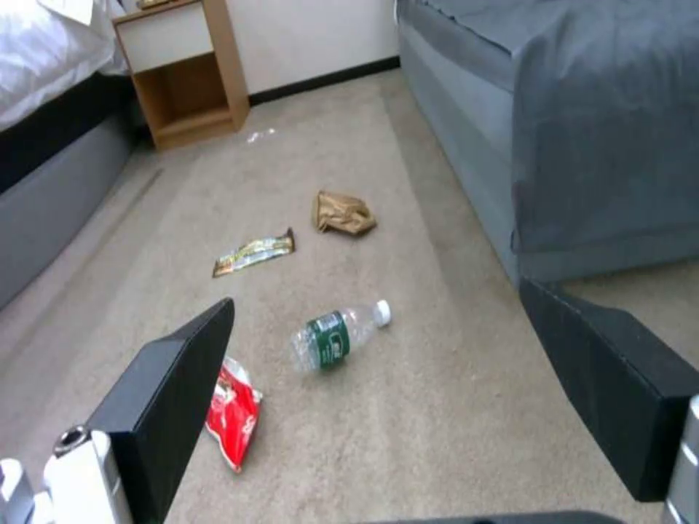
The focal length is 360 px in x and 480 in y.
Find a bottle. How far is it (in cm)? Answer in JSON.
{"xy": [336, 338], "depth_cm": 56.6}
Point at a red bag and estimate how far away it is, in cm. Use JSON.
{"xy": [231, 410], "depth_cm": 52.4}
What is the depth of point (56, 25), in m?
1.184
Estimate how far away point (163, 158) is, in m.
1.589
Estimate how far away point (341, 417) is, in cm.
53.1
